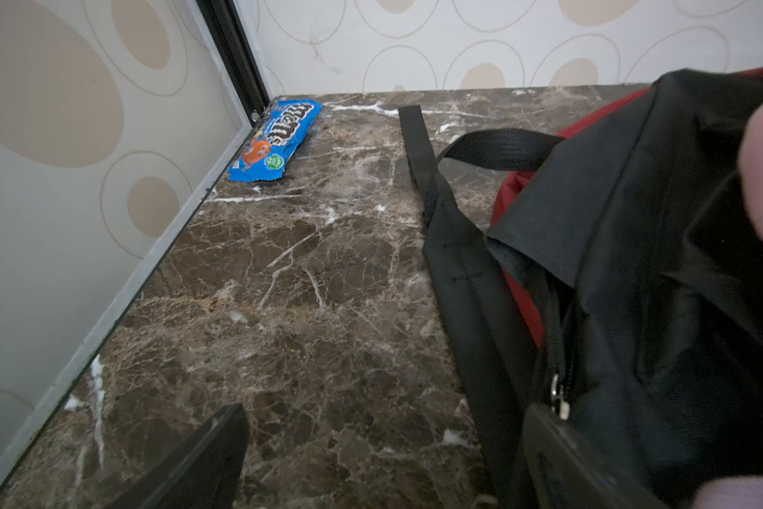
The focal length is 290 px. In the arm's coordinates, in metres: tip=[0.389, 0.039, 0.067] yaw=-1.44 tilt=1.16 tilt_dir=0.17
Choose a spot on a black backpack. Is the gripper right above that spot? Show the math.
Black backpack: at (664, 266)
Where the gripper would land: (394, 447)
Gap right in the picture ~ 0.121 m
Gap up in the picture ~ 0.053 m
Picture right, in the arm's axes = (cos(yaw), sin(yaw)) = (cos(-1.44), sin(-1.44)) = (0.130, -0.991)
Picture up, in the arm's axes = (-sin(yaw), cos(yaw)) = (0.991, 0.130)
Move = gap right * picture right + gap up * picture up = 0.121 * (0.130, -0.991) + 0.053 * (0.991, 0.130) = (0.068, -0.113) m
Target = tip + move = (0.389, 0.039) + (0.068, -0.113) = (0.457, -0.074) m
Length of the move = sqrt(0.068**2 + (-0.113)**2) = 0.132 m
Lined up (within 0.02 m)? 0.132 >= 0.02, so no
